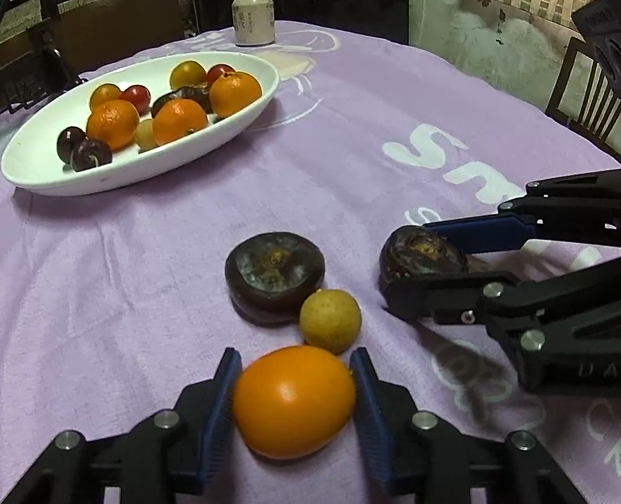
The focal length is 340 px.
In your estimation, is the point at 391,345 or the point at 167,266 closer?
the point at 391,345

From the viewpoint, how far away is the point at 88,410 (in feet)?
0.346

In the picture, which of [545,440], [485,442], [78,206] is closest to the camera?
[485,442]

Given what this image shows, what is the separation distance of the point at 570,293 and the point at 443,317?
0.048m

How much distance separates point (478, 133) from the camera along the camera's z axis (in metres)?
0.266

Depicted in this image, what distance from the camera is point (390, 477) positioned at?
6.3 centimetres

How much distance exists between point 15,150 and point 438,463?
0.349 meters

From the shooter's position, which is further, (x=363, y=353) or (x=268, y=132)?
(x=268, y=132)

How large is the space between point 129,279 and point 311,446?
4.67 inches

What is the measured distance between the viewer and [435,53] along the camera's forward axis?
1.369 m

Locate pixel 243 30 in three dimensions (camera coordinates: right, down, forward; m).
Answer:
(-0.099, -0.349, 0.443)

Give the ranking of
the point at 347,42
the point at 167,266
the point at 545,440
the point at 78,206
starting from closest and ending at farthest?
the point at 545,440 < the point at 167,266 < the point at 78,206 < the point at 347,42

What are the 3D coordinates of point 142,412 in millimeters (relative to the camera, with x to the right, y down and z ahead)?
(-64, 61, 109)

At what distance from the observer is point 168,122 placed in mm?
193

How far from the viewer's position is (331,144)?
241 millimetres

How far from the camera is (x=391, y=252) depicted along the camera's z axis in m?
0.145

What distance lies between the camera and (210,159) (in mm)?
224

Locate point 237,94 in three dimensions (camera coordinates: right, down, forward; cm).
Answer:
(-5.2, -11.7, 22.9)

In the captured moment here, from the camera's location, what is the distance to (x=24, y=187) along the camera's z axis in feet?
0.529

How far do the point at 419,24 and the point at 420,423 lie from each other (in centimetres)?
177.9

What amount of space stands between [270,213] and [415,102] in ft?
0.687

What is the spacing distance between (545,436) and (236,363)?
128 millimetres
